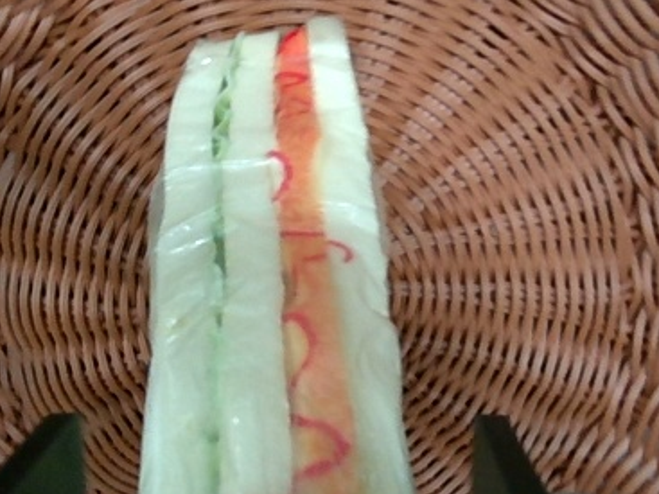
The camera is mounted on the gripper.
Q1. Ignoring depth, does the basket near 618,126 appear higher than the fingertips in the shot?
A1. Yes.

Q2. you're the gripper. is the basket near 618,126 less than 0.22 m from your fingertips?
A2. Yes.

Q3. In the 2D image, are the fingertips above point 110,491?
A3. Yes.

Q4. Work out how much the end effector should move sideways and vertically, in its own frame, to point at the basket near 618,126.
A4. Right: 0.101 m, then up: 0.067 m.

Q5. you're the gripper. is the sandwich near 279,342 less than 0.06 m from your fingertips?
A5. Yes.

